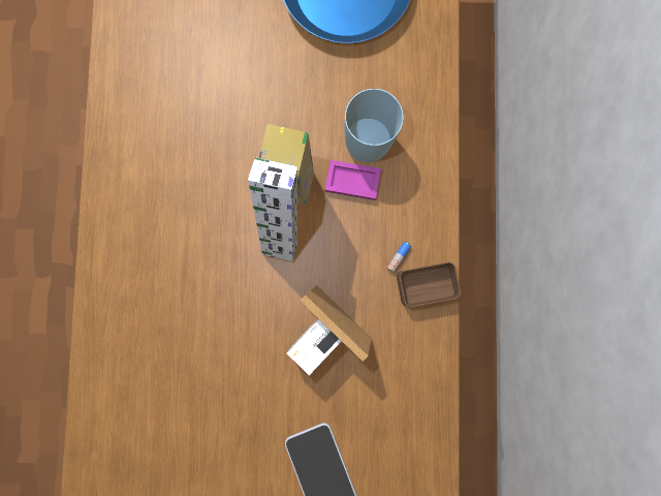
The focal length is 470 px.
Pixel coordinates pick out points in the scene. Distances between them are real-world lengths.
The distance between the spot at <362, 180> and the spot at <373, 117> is 10 centimeters.
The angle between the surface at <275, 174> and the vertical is 72 deg.
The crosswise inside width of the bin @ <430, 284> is 5 centimeters.
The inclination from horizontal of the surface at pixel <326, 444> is 0 deg.
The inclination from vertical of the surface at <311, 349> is 90 deg.
